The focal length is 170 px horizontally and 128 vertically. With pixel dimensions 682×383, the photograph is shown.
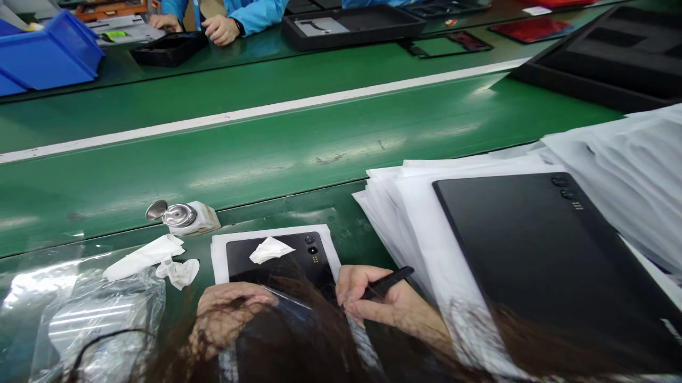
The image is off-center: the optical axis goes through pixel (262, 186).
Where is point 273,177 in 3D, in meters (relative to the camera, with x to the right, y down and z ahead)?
(0.023, -0.026, 0.352)

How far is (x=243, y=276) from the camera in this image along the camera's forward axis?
262mm

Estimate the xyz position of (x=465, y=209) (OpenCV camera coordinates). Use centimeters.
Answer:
(23.5, 3.3, 19.4)

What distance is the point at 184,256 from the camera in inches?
11.46

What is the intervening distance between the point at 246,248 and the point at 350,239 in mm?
181

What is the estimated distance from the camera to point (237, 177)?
365 millimetres

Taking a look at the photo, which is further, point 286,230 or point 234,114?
point 234,114

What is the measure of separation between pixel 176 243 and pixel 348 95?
630 millimetres

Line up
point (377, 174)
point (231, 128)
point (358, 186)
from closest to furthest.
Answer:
1. point (377, 174)
2. point (358, 186)
3. point (231, 128)

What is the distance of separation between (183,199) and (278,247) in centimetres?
21.9

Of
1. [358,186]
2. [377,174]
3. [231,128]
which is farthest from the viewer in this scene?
[231,128]

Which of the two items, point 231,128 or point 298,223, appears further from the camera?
point 231,128

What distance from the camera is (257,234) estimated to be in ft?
0.943

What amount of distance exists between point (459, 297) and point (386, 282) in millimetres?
73

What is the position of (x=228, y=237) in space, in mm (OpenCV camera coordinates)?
(-56, 113, 288)

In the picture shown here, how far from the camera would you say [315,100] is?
0.455 metres

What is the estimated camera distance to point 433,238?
7.77 inches

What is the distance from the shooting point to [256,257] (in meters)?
0.263

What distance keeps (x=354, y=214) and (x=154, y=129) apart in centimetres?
53.5

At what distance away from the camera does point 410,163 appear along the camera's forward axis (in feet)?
0.791

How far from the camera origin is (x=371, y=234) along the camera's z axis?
0.298 metres

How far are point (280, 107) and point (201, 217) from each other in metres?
0.421
